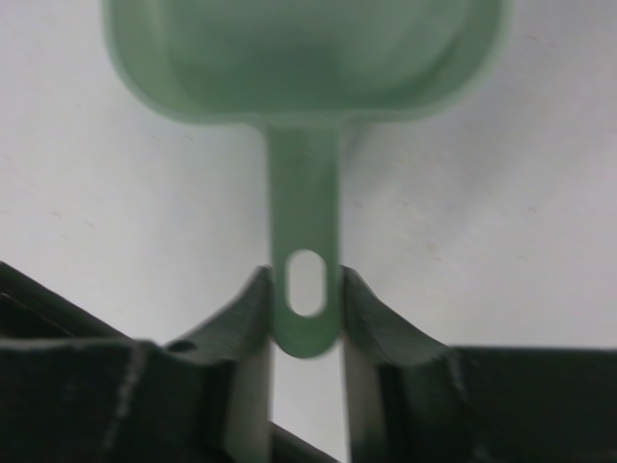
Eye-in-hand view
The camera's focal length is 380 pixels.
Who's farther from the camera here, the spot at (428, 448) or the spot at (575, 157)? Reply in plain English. Given the spot at (428, 448) and the spot at (575, 157), the farther one from the lens is the spot at (575, 157).
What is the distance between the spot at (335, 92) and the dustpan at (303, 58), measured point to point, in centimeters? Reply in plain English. The Euclidean distance from the spot at (335, 92) to the dustpan at (303, 58) measures 1.9 centimetres.
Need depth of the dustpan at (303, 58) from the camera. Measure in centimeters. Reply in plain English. The dustpan at (303, 58) sits 15.6 centimetres from the camera.
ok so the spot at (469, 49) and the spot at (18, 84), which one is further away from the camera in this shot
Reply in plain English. Between the spot at (469, 49) and the spot at (18, 84), the one lying at greater depth is the spot at (18, 84).
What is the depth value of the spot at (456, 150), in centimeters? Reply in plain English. The camera's distance to the spot at (456, 150) comes out to 16.4 centimetres.
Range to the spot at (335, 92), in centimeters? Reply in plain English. The camera is separated from the spot at (335, 92) by 15.8 centimetres.
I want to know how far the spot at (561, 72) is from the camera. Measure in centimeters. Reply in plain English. In this image, the depth of the spot at (561, 72) is roughly 15.1 centimetres.
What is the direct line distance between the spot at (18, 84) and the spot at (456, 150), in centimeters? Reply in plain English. The spot at (18, 84) and the spot at (456, 150) are 20.4 centimetres apart.
